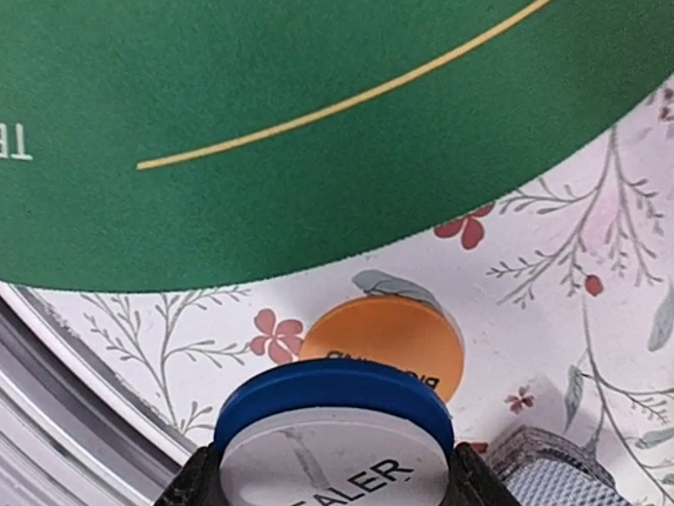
Q: How far is the point at 276,62 from the orange button at 382,345 (inches)?
A: ~3.2 inches
Q: Could you estimate how far the orange button at 382,345 is from the camera (inches)?
A: 5.1 inches or so.
Q: What's the camera depth reading for the point at 228,138 (inches)?
A: Roughly 4.3 inches from the viewpoint.
Q: Judging from the image, how far is the point at 70,448 from the point at 251,65 (inches)?
A: Straight line: 6.6 inches.
Q: Estimate depth: the point at 492,119. I need it in inches.
A: That's 4.1 inches.
Q: What's the distance from my viewpoint to the point at 361,94 (inches)?
A: About 4.1 inches.
Q: distance from camera to the point at 276,62 (inches)?
A: I'd estimate 4.0 inches.
Q: Please tell me the depth of the point at 251,65 as seen from the camera. I need it in inches.
A: Estimated at 4.0 inches.
